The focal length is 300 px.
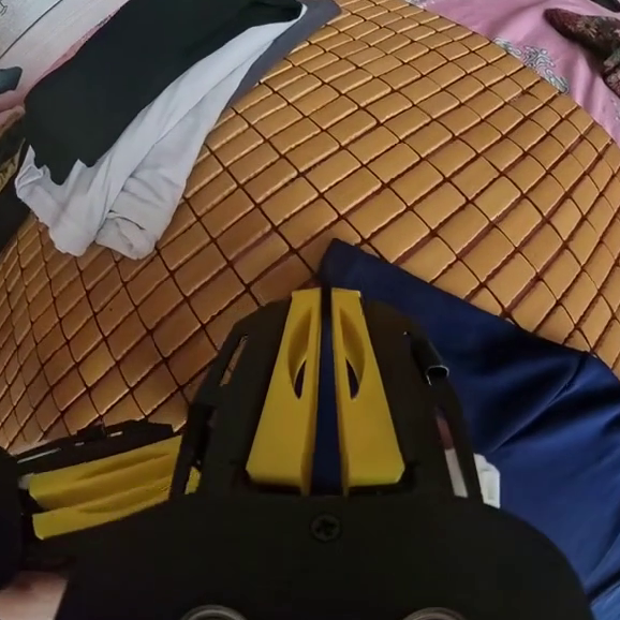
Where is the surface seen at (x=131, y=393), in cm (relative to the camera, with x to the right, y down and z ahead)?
(-13.2, 6.2, 19.7)

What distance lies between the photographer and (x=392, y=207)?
0.19 meters

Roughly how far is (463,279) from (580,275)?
9.8 cm

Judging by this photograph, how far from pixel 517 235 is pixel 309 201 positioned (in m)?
0.15

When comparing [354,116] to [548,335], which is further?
[354,116]

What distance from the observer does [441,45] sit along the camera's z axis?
218 millimetres

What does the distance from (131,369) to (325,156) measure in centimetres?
21.5

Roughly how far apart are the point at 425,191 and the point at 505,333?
11.0 cm

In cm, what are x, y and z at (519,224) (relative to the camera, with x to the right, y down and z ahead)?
(14.8, -5.9, 17.5)

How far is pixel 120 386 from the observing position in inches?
7.87

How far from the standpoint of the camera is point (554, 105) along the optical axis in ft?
0.60

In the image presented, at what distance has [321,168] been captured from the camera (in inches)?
8.10

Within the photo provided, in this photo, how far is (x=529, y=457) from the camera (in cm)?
14.7

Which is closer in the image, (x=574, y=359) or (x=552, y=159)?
(x=574, y=359)

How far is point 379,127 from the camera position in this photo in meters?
0.21

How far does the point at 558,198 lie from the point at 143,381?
34.1cm

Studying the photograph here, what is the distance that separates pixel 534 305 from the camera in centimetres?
16.5

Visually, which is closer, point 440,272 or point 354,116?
point 440,272

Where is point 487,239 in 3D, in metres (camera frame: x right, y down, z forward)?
(0.119, -0.046, 0.177)

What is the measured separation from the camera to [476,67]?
205 mm

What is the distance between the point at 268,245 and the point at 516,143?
217mm
